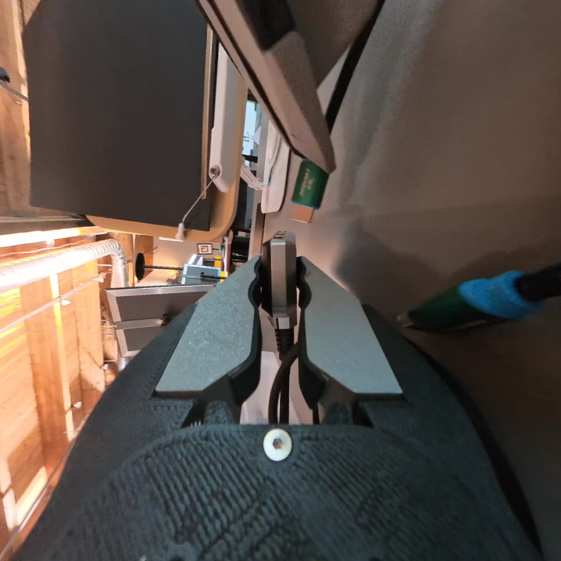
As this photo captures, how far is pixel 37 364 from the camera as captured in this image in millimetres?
3581

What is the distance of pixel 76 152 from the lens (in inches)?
12.74

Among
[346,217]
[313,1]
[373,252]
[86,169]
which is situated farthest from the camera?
[86,169]

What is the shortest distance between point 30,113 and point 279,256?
597mm

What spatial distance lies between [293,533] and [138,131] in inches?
14.09

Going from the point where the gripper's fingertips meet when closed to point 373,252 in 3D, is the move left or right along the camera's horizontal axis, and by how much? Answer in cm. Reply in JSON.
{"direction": "right", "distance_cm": 5.4}

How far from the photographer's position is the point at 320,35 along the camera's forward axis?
9.6 cm

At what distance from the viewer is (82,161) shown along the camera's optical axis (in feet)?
1.044

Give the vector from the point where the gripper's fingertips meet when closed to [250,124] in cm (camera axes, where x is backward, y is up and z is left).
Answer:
(-281.1, 195.5, 38.0)

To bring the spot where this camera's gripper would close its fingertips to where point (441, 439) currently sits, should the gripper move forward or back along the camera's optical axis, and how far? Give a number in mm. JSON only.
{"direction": "back", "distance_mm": 98}

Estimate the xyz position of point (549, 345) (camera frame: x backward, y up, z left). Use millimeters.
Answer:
(-64, -18, -73)

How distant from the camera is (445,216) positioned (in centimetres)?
9.5

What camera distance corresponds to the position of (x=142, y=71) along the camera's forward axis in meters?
0.259

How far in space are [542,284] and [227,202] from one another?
0.261 meters

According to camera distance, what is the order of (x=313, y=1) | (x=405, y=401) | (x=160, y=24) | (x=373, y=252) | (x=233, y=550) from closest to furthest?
(x=233, y=550)
(x=405, y=401)
(x=313, y=1)
(x=373, y=252)
(x=160, y=24)

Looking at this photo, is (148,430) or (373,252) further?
(373,252)

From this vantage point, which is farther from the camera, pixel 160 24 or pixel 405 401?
pixel 160 24

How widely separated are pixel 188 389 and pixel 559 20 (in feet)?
0.476

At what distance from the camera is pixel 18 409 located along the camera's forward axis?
10.974ft

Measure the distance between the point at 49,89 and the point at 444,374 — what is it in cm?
57.4

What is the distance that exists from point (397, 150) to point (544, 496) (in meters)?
0.140

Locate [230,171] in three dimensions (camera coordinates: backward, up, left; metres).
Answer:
(-0.253, 0.117, 0.054)

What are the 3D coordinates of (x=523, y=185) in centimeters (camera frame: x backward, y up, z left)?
(-7.1, 2.9, -7.4)

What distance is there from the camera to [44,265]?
2608 millimetres

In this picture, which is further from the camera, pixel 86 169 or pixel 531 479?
pixel 86 169

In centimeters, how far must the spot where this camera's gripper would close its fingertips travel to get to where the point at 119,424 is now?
11.4

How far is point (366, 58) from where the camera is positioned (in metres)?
0.156
